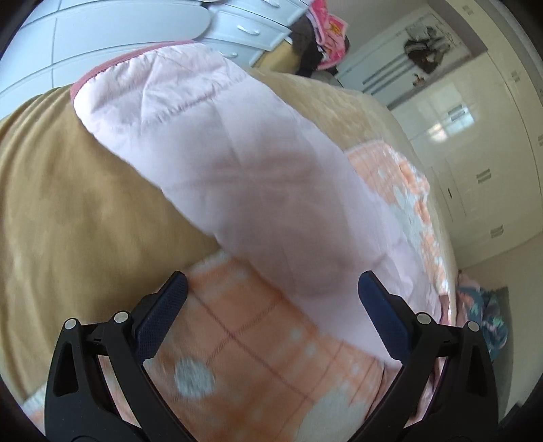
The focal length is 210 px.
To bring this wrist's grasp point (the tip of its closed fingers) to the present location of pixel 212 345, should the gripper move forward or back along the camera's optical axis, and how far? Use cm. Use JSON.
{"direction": "back", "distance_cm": 3.4}

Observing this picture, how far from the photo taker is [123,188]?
102mm

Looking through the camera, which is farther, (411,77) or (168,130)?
(411,77)

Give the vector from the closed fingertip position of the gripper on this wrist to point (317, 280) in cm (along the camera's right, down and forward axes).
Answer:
(3.1, 0.8, 0.2)

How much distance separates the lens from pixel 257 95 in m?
0.16

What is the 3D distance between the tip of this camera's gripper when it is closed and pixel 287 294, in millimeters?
21

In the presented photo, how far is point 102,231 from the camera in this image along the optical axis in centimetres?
8.6

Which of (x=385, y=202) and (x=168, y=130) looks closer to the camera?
(x=168, y=130)

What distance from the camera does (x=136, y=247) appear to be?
9.7cm

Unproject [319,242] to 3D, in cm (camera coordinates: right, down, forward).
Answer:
(3.1, 1.7, 13.4)

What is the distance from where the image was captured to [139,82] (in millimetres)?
103

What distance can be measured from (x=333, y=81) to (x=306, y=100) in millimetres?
2855

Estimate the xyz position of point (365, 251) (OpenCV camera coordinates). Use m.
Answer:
(0.079, 0.029, 0.161)

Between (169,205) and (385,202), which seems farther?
(385,202)

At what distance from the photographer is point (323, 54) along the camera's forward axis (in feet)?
4.06

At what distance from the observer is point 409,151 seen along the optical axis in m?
0.90

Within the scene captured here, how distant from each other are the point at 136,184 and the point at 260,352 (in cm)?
12.8

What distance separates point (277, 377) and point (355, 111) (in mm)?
520

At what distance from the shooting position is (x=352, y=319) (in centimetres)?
13.6

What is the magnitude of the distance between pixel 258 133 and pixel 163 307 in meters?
0.12

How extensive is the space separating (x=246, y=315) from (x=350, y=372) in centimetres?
13.0

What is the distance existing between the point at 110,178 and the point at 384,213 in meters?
0.27

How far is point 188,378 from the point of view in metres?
0.08

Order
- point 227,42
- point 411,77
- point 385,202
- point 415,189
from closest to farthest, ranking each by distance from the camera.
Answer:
point 385,202 < point 415,189 < point 227,42 < point 411,77

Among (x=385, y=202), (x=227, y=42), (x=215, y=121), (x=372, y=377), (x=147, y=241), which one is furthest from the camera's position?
(x=227, y=42)

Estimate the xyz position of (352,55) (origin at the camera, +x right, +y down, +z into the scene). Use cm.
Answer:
(119.1, -235.9, 221.8)

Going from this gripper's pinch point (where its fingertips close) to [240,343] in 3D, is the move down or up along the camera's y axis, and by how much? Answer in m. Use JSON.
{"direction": "down", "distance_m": 0.039}
